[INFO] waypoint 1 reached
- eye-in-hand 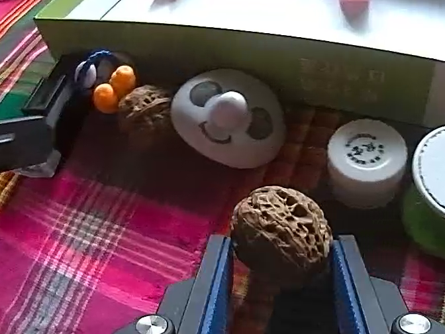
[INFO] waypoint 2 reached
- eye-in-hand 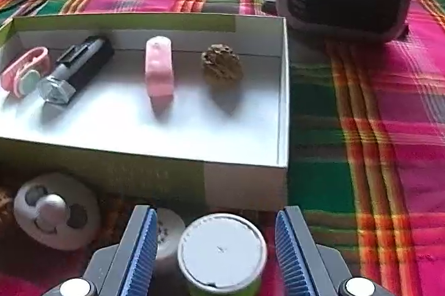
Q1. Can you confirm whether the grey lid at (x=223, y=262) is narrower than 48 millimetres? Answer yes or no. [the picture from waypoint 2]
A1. Yes

